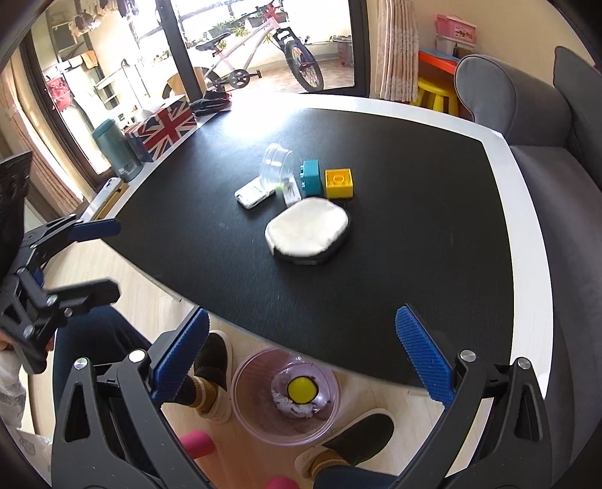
Q: If a sonar at the camera pinged, whose echo would come back last, the bicycle or the yellow block at (x=339, y=182)?
a: the bicycle
b: the yellow block
A: a
Q: Is it correct to say that the bicycle sits farther from the camera than the yellow block at (x=339, y=182)?
a: yes
b: no
A: a
Q: Which is nearer to bumping into the top border of the picture: the yellow block at (x=339, y=182) or the bicycle?
a: the bicycle
b: the yellow block
A: a
Q: After a quarter turn clockwise of the image, which of the bicycle or the yellow block at (x=339, y=182) lies closer to the left edge?
a: the yellow block
b: the bicycle
A: a
